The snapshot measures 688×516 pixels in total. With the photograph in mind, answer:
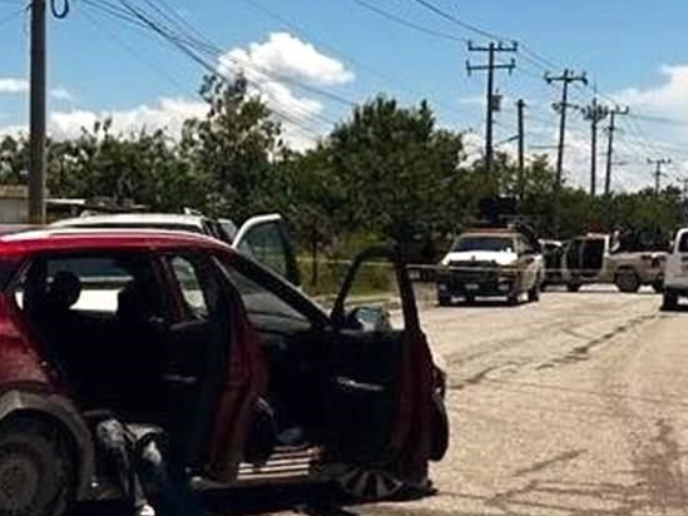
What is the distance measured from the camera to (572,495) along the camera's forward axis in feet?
31.9

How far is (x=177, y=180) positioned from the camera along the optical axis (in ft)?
180

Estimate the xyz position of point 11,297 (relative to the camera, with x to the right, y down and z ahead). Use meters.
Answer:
(-1.67, 0.20, 7.44)

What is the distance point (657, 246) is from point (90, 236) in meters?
61.9

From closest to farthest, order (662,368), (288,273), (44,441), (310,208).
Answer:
(44,441), (288,273), (662,368), (310,208)

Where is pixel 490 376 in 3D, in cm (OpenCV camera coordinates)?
(168, 136, 1716)

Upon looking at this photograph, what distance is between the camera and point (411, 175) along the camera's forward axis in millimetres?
58038

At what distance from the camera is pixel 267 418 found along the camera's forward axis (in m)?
8.21

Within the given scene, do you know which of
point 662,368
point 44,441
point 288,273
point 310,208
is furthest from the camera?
point 310,208

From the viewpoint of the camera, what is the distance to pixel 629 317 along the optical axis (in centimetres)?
3231

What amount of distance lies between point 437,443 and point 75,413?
2.25 meters

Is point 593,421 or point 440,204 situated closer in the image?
point 593,421

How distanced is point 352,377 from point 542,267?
34.5 meters

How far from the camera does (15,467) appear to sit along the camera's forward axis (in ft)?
24.1

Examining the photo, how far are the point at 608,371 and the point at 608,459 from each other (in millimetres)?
7395

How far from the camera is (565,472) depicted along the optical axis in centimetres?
1063

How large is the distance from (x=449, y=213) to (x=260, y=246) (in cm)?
4720

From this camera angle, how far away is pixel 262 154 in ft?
192

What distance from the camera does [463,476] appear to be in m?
10.2

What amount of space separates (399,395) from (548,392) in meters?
7.77

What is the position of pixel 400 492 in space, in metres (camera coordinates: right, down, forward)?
(0.35, 1.45, 9.23)

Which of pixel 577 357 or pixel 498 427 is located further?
pixel 577 357
